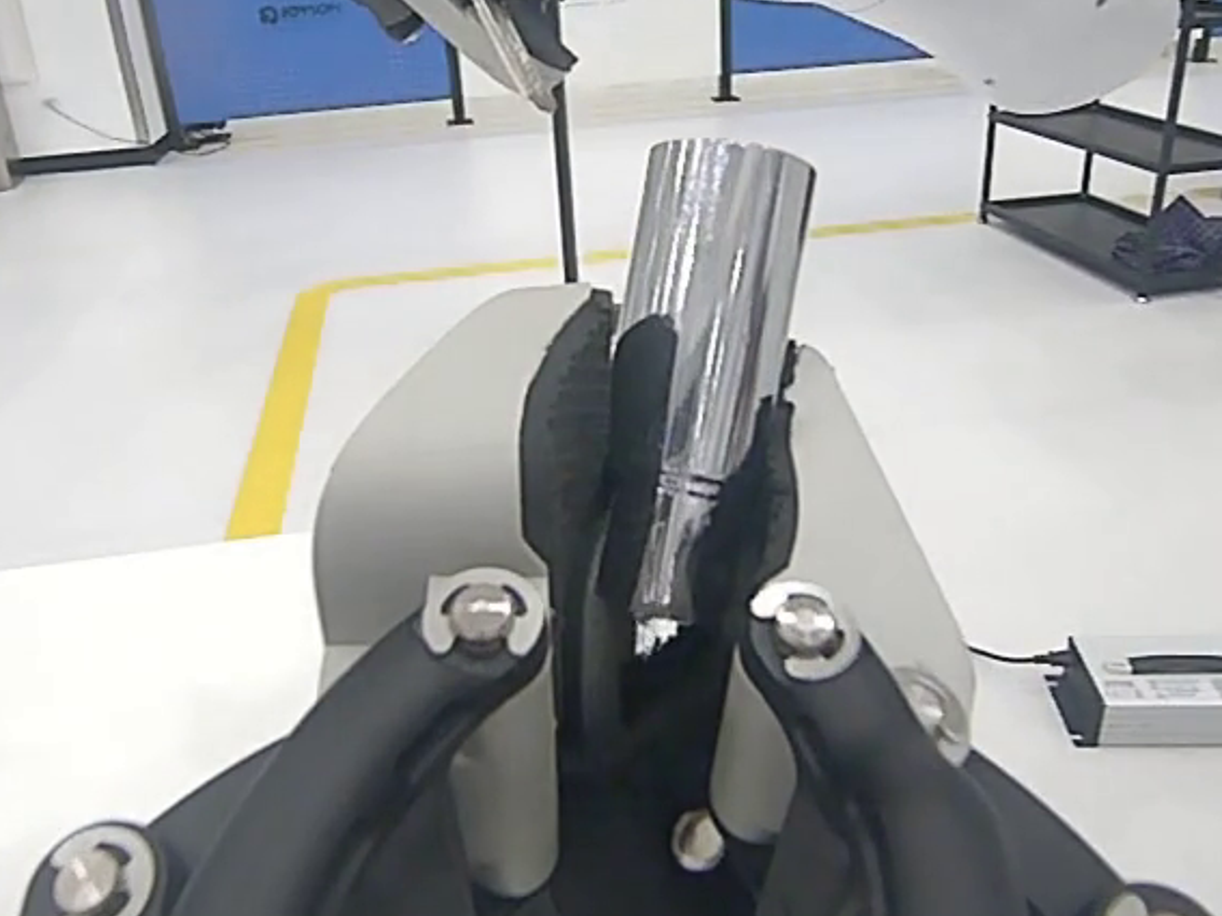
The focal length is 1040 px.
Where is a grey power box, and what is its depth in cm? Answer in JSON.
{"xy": [1119, 690], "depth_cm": 127.3}
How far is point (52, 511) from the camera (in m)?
2.014
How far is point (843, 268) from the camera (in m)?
2.985
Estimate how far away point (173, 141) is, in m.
5.008
